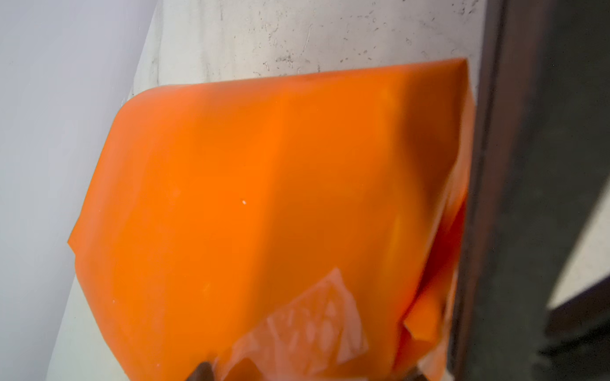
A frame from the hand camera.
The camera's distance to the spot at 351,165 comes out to 8 centimeters.
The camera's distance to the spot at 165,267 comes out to 12 centimeters.
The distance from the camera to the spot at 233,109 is 12 centimeters.
